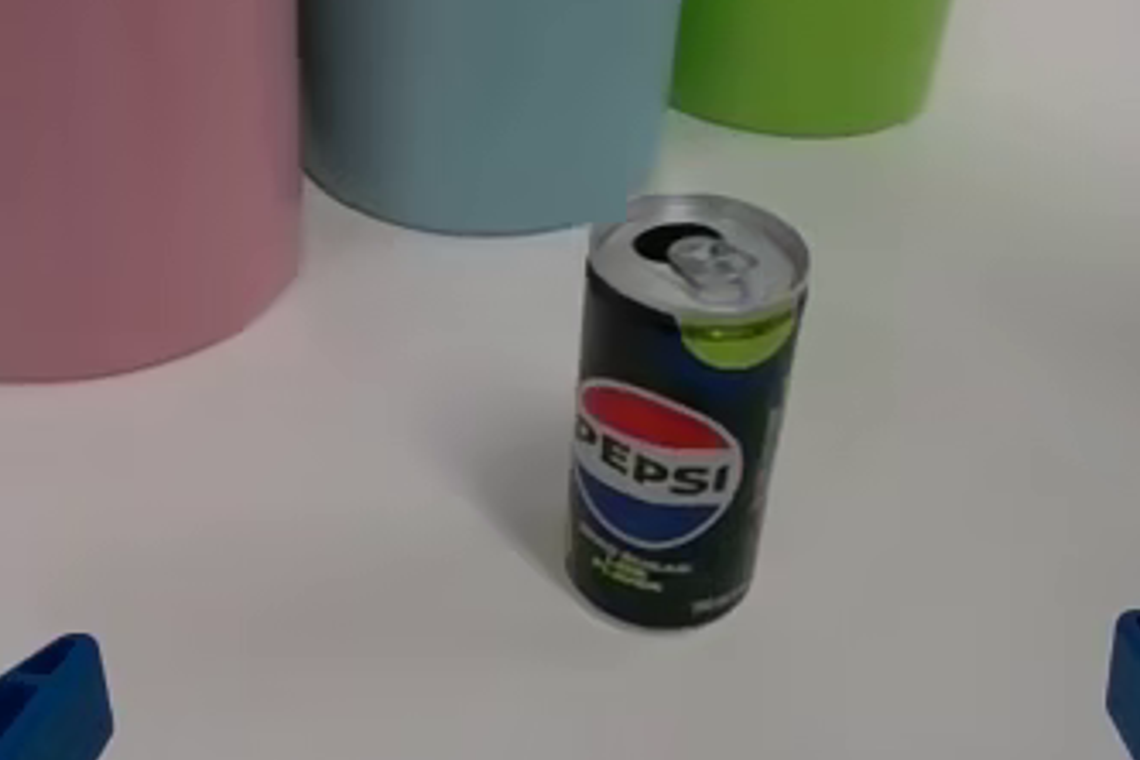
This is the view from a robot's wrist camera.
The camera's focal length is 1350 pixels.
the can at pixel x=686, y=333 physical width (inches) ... 1.9
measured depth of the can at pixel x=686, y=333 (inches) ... 11.7
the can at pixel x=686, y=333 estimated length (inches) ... 4.3
